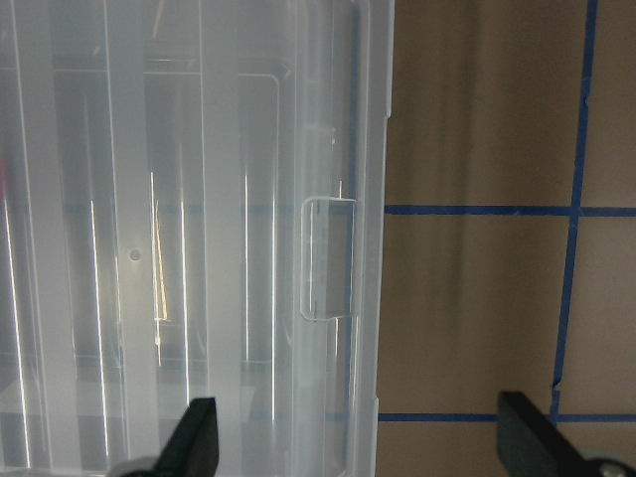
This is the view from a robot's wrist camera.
Of the surface at <531, 412> and the surface at <548, 381>, the one sitting further away is the surface at <548, 381>.
Comparing the surface at <600, 72> and the surface at <175, 461>, the smaller distance from the camera belongs to the surface at <175, 461>.
The surface at <499, 136> lies at a distance from the surface at <613, 211> of about 5.9 in.
The camera depth at the surface at <438, 73> is 18.5 in.
In camera coordinates, the surface at <499, 136> has a depth of 18.8 in.
